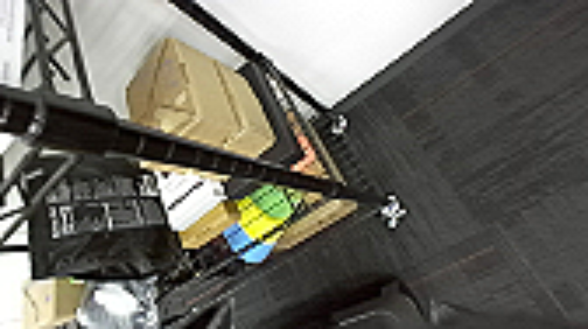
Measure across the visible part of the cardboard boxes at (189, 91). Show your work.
Actual size ≈ 23.4 cm
Opposite edges: (136, 74), (265, 117)
Size in pixels = √((265 - 136)² + (117 - 74)²) = 136 px
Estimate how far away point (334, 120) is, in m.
1.063
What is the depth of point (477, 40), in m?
0.970
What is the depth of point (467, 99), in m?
0.966
